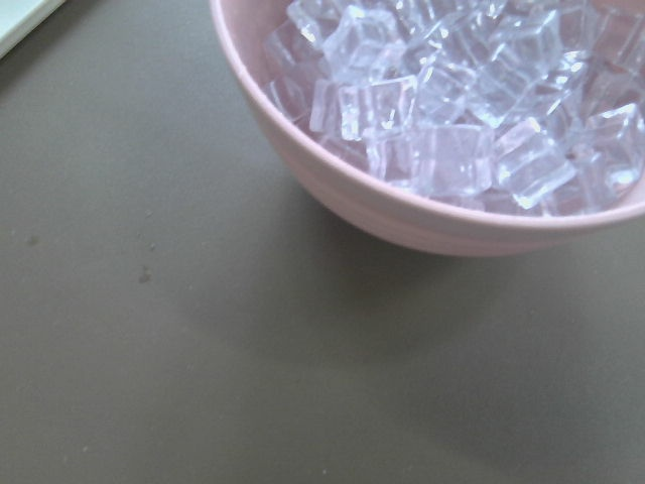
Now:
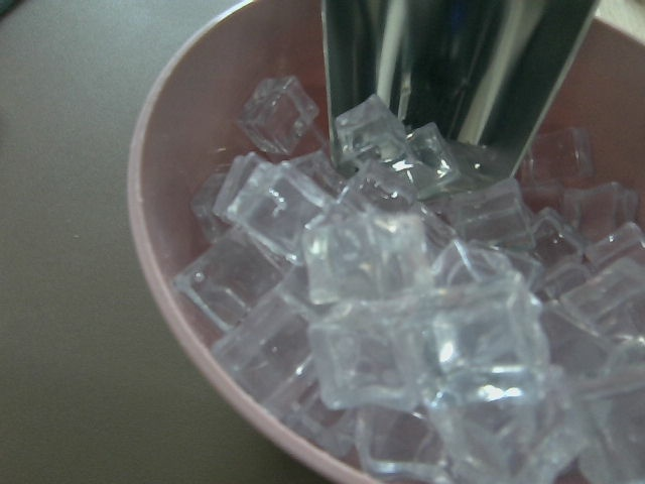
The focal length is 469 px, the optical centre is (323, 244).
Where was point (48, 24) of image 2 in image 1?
out of view
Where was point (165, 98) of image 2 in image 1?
out of view
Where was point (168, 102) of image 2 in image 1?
out of view
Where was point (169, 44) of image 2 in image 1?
out of view
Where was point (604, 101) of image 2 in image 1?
out of view
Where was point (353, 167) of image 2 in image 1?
out of view
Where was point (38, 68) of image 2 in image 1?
out of view
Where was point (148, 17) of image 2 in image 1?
out of view
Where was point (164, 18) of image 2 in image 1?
out of view
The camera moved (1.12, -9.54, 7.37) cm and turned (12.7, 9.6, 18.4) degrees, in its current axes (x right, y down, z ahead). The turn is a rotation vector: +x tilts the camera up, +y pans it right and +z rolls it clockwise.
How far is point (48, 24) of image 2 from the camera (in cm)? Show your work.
Same point in image 1: out of view, so can't triangulate
Estimated depth ≈ 30.1 cm
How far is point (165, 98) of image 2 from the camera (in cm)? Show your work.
Same point in image 1: out of view, so can't triangulate
Estimated depth ≈ 14.3 cm
